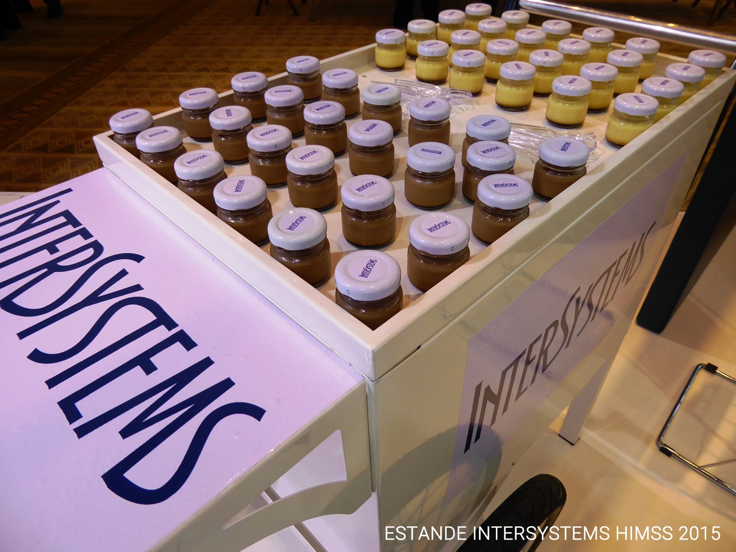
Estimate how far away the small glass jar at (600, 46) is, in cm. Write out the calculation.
Opposite edges: (598, 27), (598, 62)
Physical size ≈ 5.7 cm
Apparent size = 62 − 27 = 35 px
Focal length ≈ 530 px
Distance from the camera = focal length × physical size / apparent size = 530 × 5.7 / 35 = 86.3 cm
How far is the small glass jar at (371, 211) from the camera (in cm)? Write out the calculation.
Opposite edges: (368, 174), (368, 247)
Physical size ≈ 6.5 cm
Apparent size = 247 − 174 = 73 px
Distance from the camera = focal length × physical size / apparent size = 530 × 6.5 / 73 = 47.2 cm
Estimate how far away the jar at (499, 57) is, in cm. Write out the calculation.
Opposite edges: (495, 39), (495, 81)
Physical size ≈ 6.4 cm
Apparent size = 81 − 39 = 42 px
Distance from the camera = focal length × physical size / apparent size = 530 × 6.4 / 42 = 80.8 cm
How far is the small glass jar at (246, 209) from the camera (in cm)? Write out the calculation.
Opposite edges: (252, 175), (252, 242)
Physical size ≈ 6.0 cm
Apparent size = 242 − 175 = 67 px
Distance from the camera = focal length × physical size / apparent size = 530 × 6.0 / 67 = 47.5 cm
